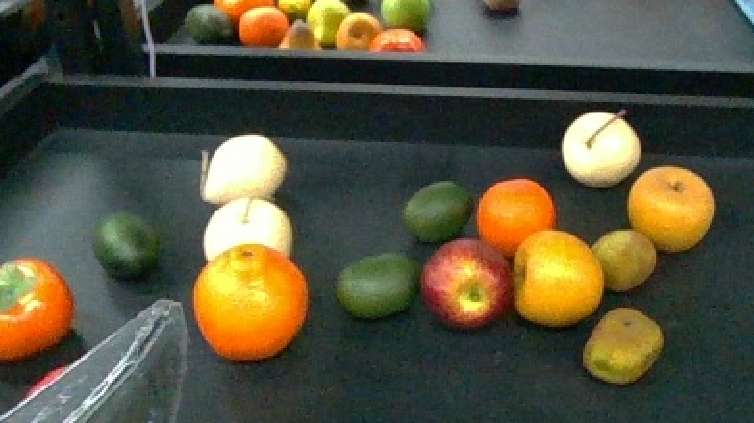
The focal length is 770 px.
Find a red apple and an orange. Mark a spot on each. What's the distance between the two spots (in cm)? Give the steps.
Red apple: pixel (466, 275), depth ≈ 66.2 cm
Orange: pixel (251, 293), depth ≈ 62.2 cm
Offset across the image ≈ 17.6 cm
Depth offset = 66.2 - 62.2 = 4.0 cm
Total distance = √(offset across the image² + depth offset²) = √(17.6² + 4.0²) = 18.0 cm
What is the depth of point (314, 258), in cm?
77.6
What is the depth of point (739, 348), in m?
0.670
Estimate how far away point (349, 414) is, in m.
0.609
